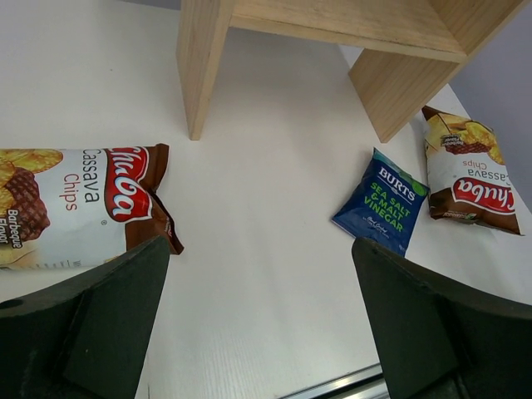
[INFO] the shelf leg located at (204, 22) distance (gripper tips) (m): 0.35
[INFO] axial distance tip to the blue bag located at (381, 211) (m): 0.25
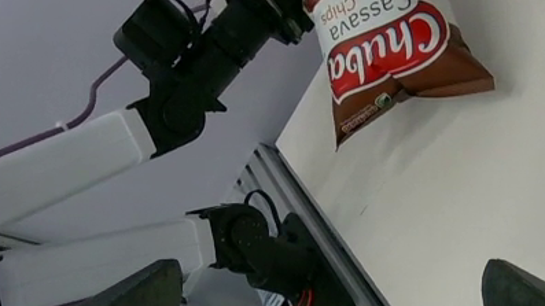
[INFO] the bag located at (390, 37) distance (gripper tips) (m): 0.38
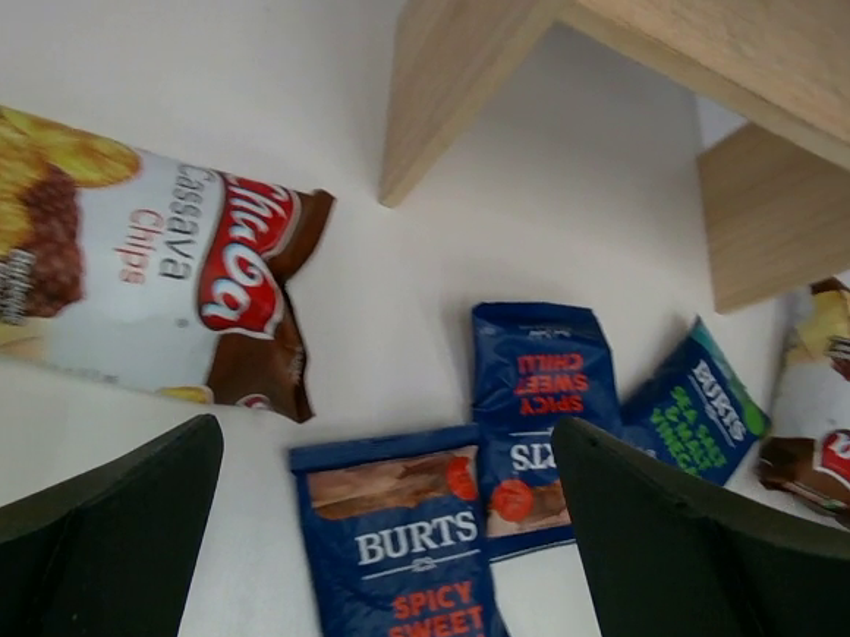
[INFO] the blue bag located at (693, 418) distance (gripper tips) (m): 0.43
